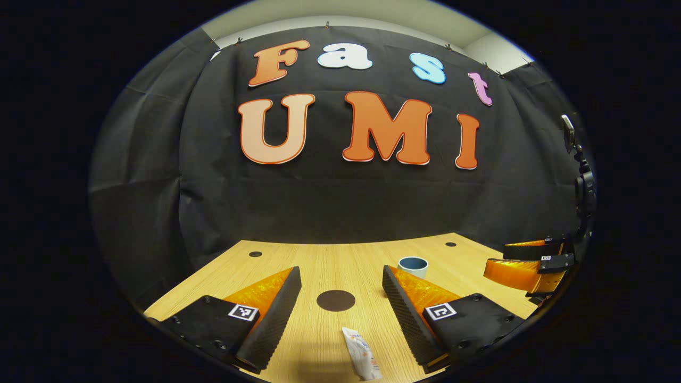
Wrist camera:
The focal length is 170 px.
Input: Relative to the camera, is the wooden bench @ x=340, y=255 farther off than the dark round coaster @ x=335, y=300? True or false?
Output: True
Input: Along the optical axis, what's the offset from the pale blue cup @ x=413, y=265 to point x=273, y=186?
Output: 19.4 cm farther.
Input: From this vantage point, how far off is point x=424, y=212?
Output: I'd say 60.9 cm.
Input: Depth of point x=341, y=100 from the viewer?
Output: Close to 49.1 cm.
